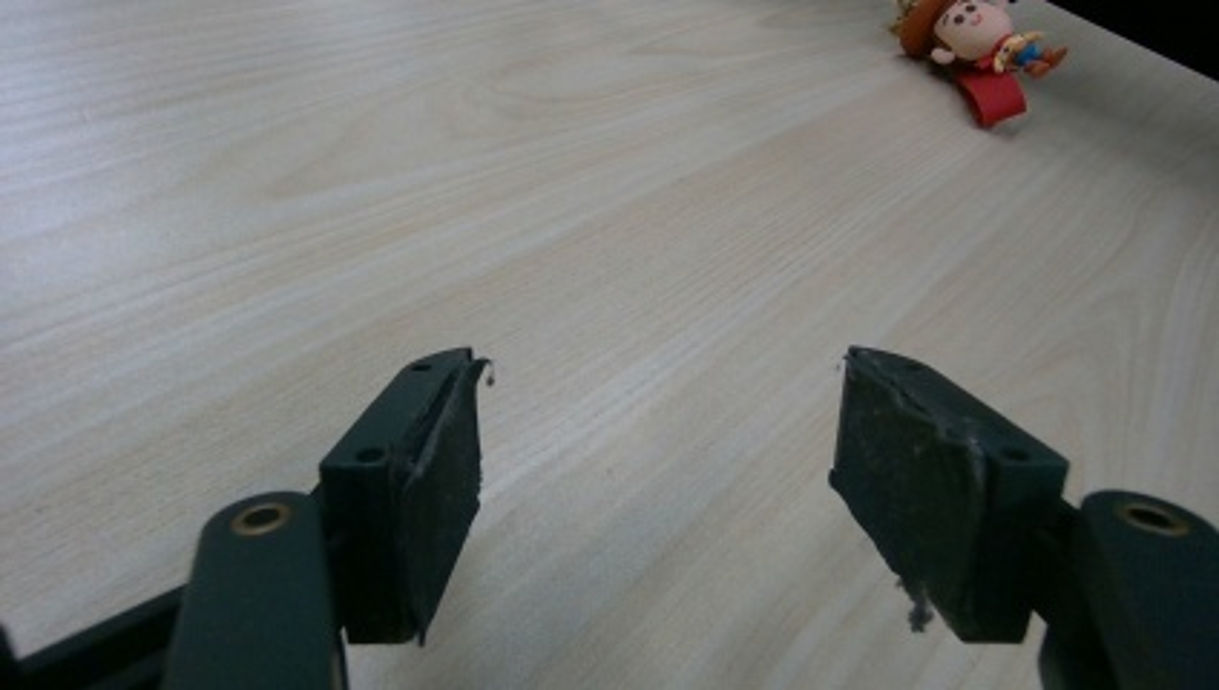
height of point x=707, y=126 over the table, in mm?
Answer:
0
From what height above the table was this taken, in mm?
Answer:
116
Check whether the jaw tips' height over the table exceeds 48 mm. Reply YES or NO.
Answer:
NO
